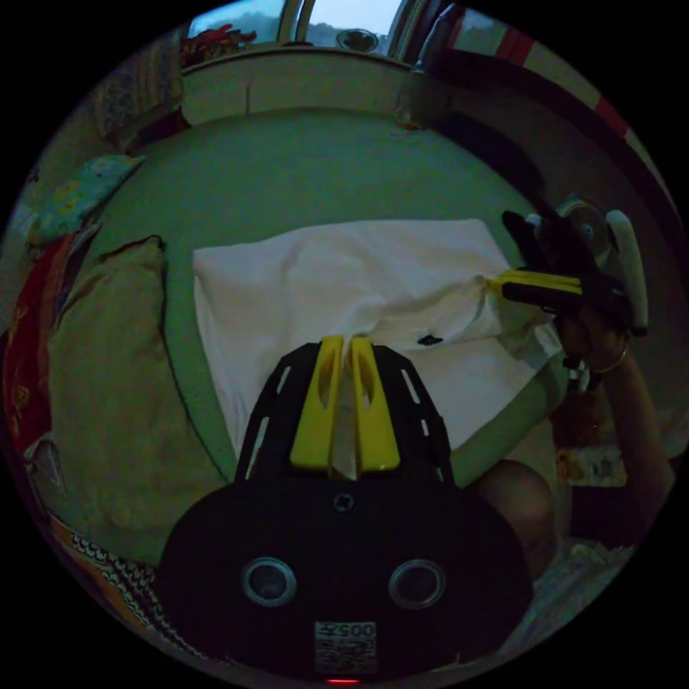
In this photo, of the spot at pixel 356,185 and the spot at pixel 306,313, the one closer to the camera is the spot at pixel 306,313.
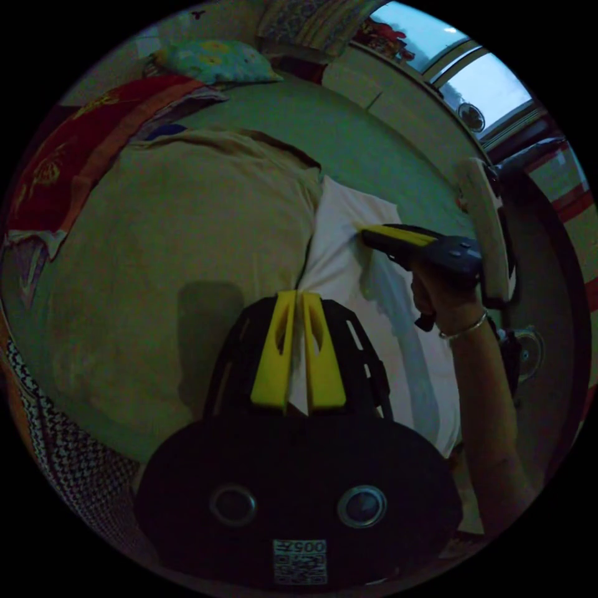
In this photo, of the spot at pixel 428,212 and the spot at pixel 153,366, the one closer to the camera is the spot at pixel 153,366.
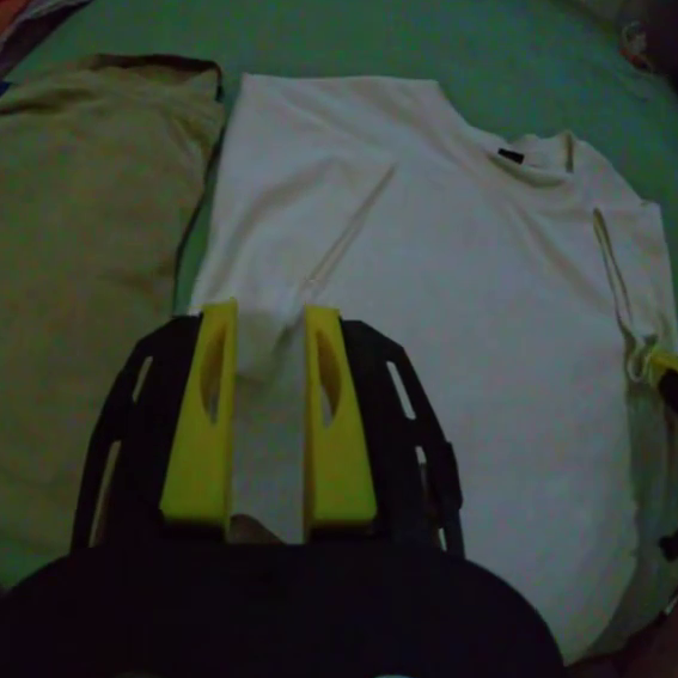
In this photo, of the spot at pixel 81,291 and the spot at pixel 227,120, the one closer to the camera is the spot at pixel 81,291.
